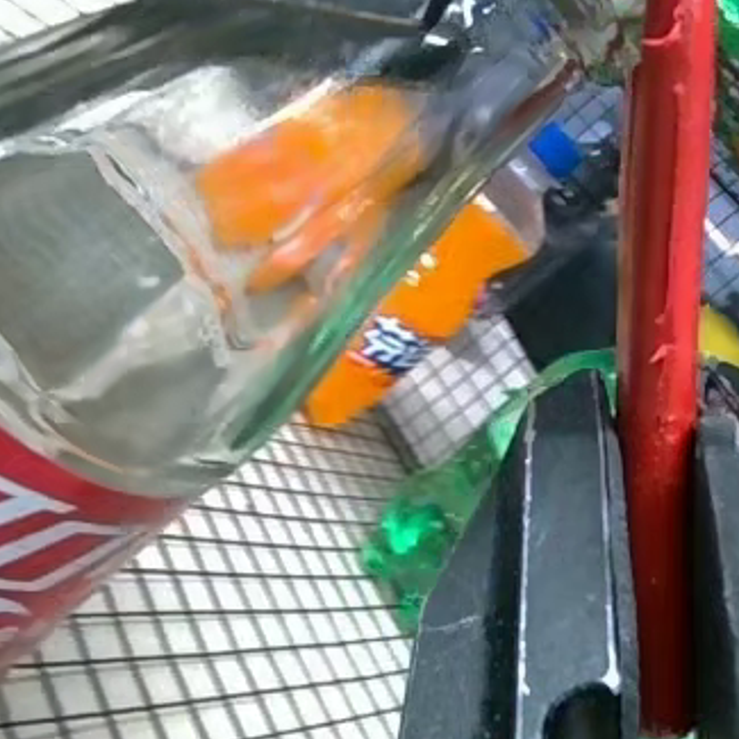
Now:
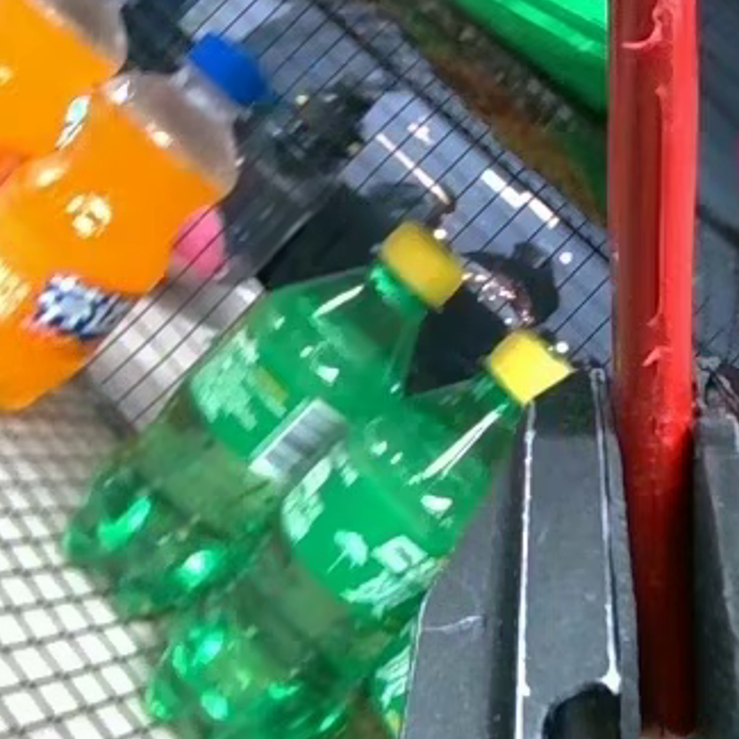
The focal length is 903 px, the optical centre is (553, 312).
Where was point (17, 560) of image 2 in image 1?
[327, 566]
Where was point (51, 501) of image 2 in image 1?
[352, 515]
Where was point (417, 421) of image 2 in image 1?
hidden
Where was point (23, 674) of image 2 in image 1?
[332, 669]
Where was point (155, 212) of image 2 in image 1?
[471, 269]
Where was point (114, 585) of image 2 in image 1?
[398, 602]
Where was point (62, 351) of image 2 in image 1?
[375, 381]
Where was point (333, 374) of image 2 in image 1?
hidden
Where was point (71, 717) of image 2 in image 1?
[365, 715]
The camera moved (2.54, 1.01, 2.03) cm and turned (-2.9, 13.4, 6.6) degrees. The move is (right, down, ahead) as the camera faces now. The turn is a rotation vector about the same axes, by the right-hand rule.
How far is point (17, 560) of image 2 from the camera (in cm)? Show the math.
Match in image 1: (327, 566)
Lens distortion: too large to triangulate
Estimated depth ≈ 28.6 cm
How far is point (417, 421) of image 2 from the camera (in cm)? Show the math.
Match in image 1: hidden, so can't triangulate
Estimated depth ≈ 28.1 cm
